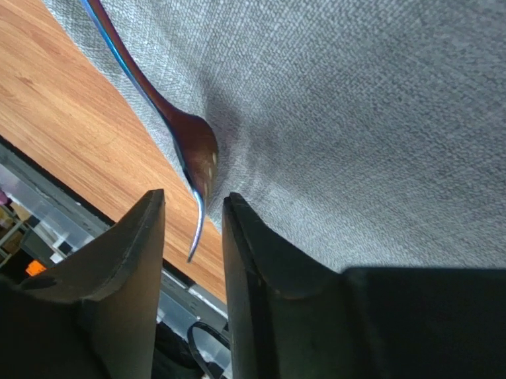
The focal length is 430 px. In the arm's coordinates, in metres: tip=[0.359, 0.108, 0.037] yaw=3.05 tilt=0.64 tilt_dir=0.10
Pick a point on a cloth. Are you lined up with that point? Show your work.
Cloth: at (385, 44)
Spot straight below the gripper: (211, 170)
Offset right in the picture ≈ 0.034 m
Offset up in the picture ≈ 0.075 m
Picture right, in the arm's axes = (cos(yaw), sin(yaw)) = (cos(3.05), sin(3.05)) = (-0.996, 0.091)
Picture up, in the arm's axes = (-sin(yaw), cos(yaw)) = (-0.091, -0.996)
Move = offset right × picture right + offset up × picture up = 0.034 × (-0.996, 0.091) + 0.075 × (-0.091, -0.996) = (-0.041, -0.072) m
New position = tip + move = (0.359, 0.108) + (-0.041, -0.072) = (0.318, 0.036) m
Distance to move = √((-0.041)² + (-0.072)²) = 0.083 m
Lined up (within 0.02 m)? 0.083 ≥ 0.02, so no
